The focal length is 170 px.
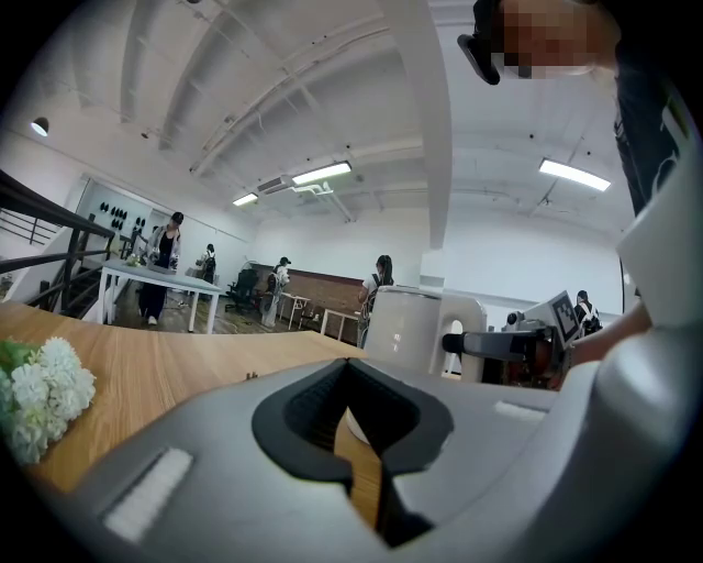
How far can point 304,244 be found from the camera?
14.842 ft

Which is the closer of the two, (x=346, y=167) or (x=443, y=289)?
(x=346, y=167)

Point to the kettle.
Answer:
[406,324]

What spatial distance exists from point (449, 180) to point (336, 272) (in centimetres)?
306.5

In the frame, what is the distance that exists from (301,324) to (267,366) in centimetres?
370.6

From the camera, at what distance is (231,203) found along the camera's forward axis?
464.0 cm

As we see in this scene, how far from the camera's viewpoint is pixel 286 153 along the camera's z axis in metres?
2.797

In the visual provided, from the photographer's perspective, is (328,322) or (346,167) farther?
(328,322)

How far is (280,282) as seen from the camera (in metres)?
3.406

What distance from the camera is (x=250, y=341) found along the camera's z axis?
0.578 m

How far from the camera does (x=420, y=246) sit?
327.6 cm

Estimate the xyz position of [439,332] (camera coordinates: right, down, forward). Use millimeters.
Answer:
(130, 77, 216)

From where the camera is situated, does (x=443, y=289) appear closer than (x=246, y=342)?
No

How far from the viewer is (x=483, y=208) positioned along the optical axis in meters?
2.726

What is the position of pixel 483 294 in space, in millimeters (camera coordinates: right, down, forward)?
(2477, 274, 2574)

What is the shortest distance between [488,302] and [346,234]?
11.164 ft

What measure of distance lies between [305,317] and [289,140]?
3644mm

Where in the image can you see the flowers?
(38, 395)

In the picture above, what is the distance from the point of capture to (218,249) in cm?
451.8
